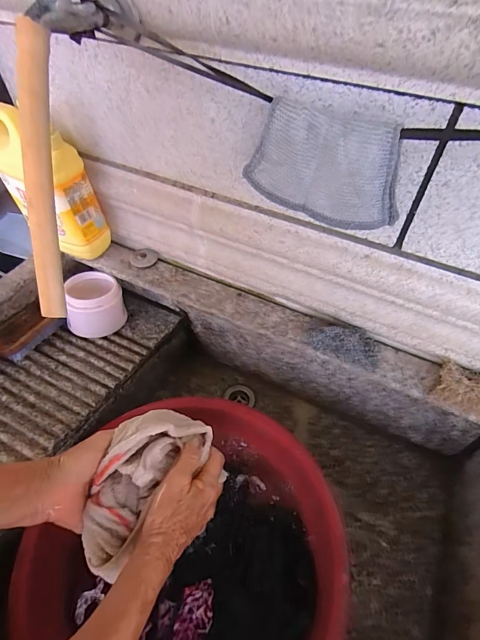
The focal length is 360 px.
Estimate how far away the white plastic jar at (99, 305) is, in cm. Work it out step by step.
Edge pixels: (96, 271), (96, 338)
Actual span ≈ 11.7 cm
Span in pixels = 338 - 271 = 67 px
Depth = focal length * actual span / span in pixels = 360 * 11.7 / 67 = 62.9 cm
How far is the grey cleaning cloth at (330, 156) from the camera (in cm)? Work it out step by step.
Edge pixels: (242, 172), (396, 207)
Actual span ≈ 13.9 cm
Span in pixels = sqrt((396 - 242)^2 + (207 - 172)^2) = 158 px
Depth = focal length * actual span / span in pixels = 360 * 13.9 / 158 = 31.7 cm
